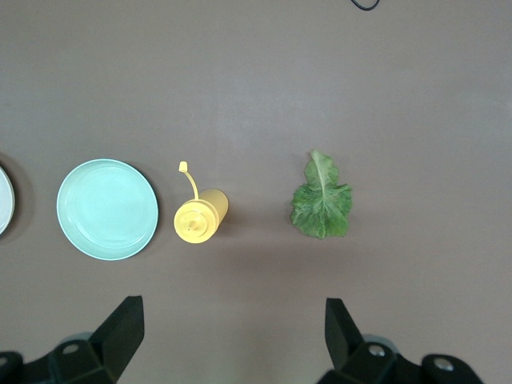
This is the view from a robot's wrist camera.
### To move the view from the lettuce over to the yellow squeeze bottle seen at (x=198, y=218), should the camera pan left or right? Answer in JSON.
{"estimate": "left"}

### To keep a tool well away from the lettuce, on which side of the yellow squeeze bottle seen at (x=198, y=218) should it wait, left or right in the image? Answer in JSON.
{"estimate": "left"}

